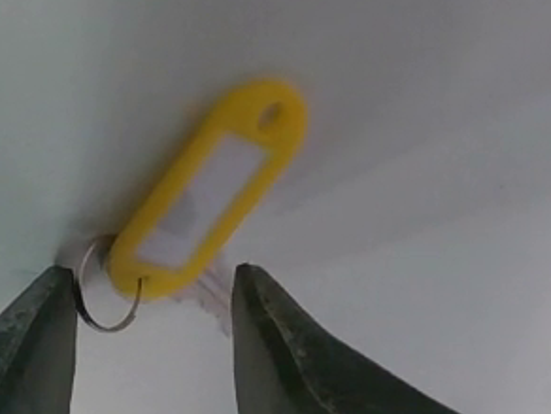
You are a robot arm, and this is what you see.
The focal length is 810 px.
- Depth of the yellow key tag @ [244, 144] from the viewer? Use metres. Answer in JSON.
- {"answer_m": 0.143}
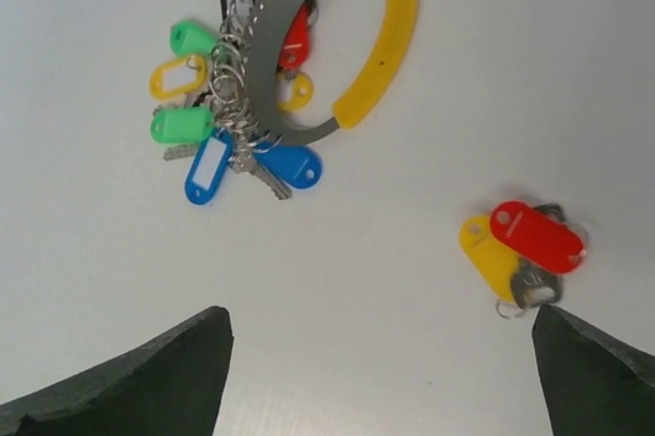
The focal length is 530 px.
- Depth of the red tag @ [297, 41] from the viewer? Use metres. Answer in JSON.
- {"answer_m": 0.305}
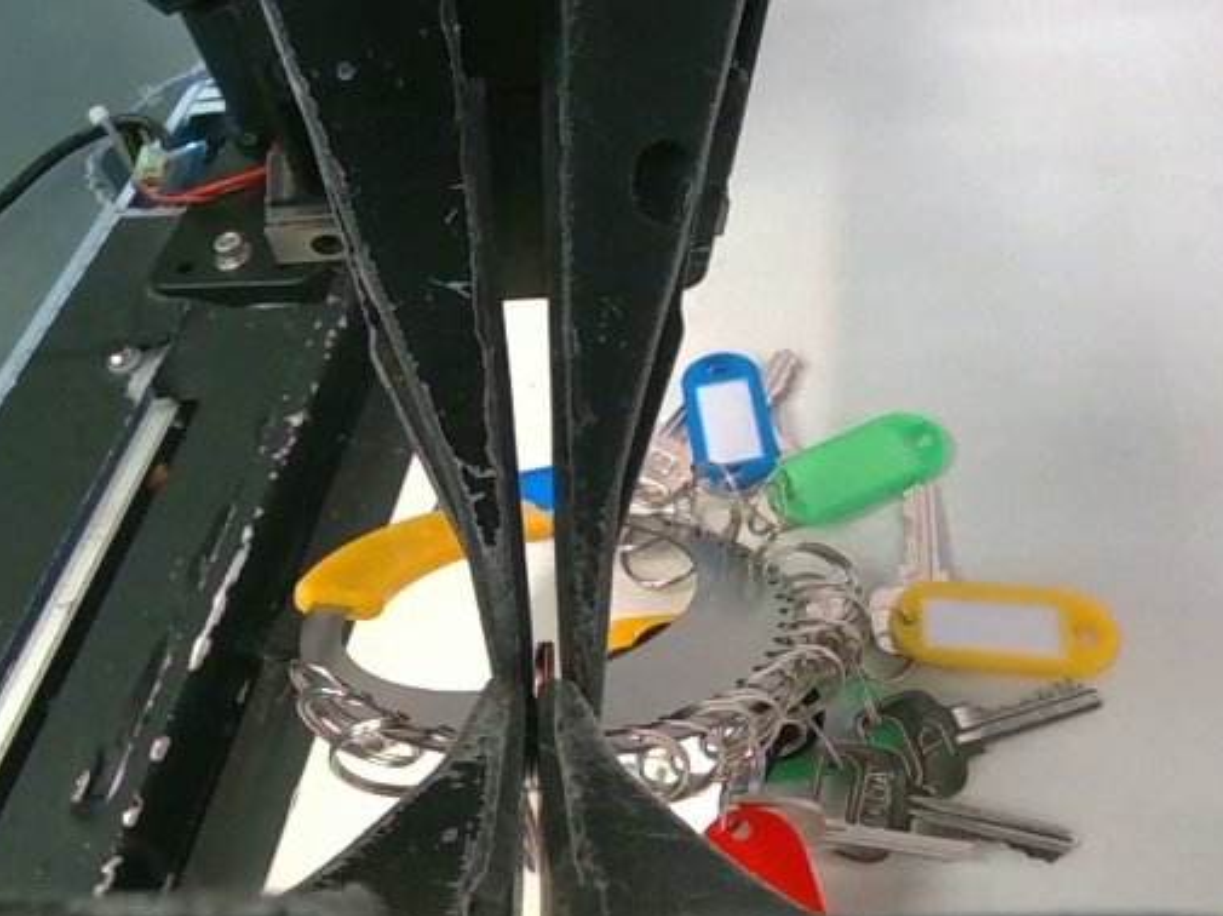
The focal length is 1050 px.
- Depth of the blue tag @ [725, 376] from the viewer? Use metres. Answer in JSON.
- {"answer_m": 0.281}
